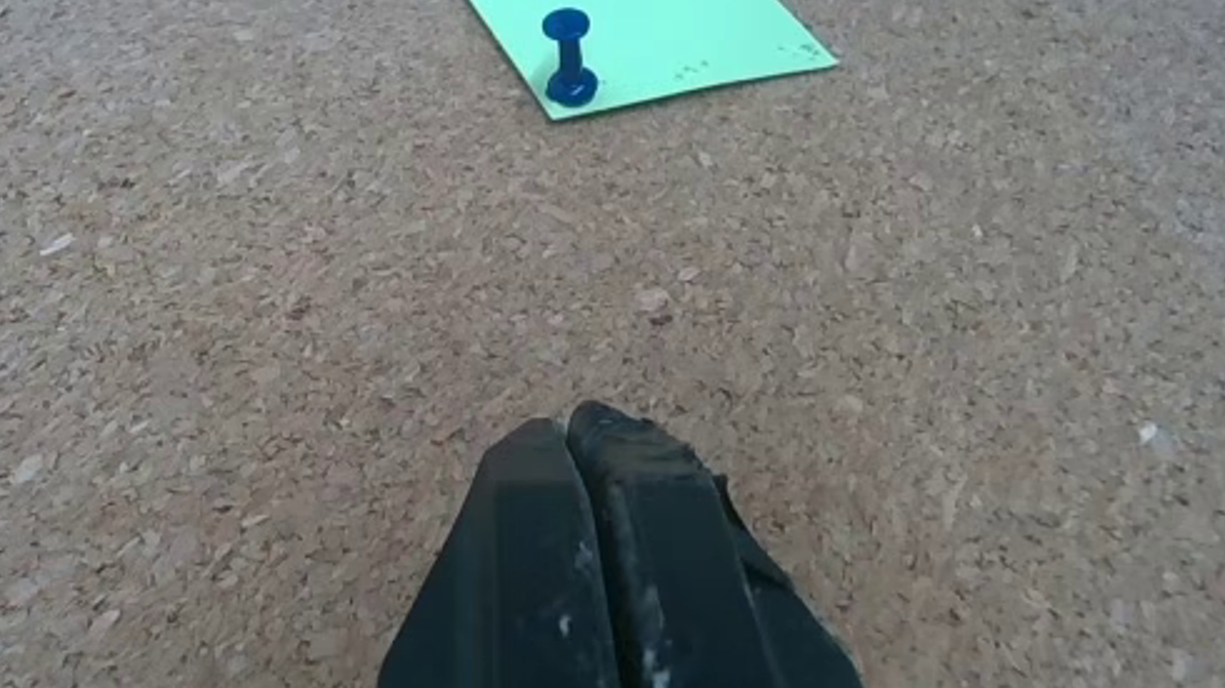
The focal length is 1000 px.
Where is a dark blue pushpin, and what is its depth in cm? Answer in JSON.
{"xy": [573, 86], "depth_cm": 15.0}
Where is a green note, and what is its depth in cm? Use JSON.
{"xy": [683, 21], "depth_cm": 16.7}
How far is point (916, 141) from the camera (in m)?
0.145
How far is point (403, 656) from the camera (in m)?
0.072
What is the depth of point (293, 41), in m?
0.162
